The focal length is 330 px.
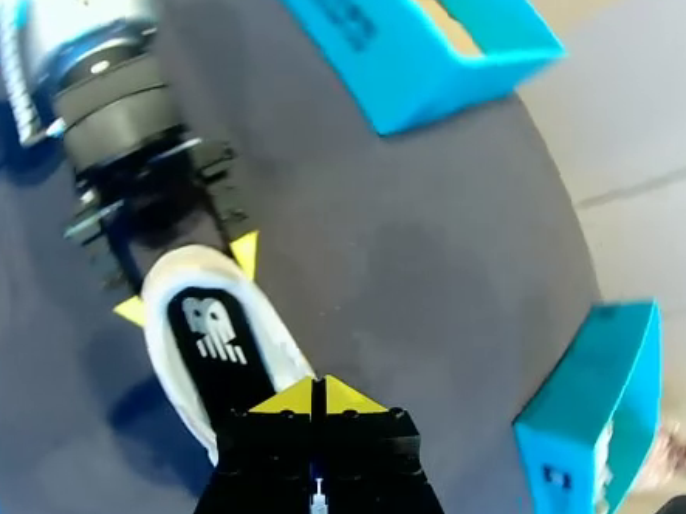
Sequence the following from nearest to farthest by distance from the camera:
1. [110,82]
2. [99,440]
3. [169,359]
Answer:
1. [110,82]
2. [169,359]
3. [99,440]

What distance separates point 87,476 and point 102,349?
0.464 ft

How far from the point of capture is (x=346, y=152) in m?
0.321

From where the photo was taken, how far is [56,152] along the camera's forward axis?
0.698 feet

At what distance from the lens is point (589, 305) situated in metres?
0.468

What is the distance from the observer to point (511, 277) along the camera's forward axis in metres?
0.388

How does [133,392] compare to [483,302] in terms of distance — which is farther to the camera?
[483,302]

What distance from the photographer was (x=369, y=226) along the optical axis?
320 millimetres

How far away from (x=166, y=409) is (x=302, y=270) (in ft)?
0.582

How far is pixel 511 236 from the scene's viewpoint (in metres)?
0.397

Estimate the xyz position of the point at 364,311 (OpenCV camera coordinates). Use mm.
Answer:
(21, 52, 307)

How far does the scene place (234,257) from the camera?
0.230 m

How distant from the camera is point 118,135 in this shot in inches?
4.86

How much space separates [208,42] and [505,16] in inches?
16.75

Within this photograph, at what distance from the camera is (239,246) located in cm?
22.6

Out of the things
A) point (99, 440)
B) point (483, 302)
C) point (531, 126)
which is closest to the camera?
point (99, 440)

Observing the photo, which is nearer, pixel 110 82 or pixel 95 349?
pixel 110 82

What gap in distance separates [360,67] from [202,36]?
7.20 inches

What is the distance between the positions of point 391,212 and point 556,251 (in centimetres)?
31.1

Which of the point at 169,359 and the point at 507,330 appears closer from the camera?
the point at 169,359

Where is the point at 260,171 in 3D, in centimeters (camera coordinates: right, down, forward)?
(-7.5, -8.0, 28.8)

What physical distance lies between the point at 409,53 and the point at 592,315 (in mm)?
527

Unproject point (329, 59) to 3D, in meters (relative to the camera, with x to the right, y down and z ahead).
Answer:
(-0.013, -0.228, 0.327)
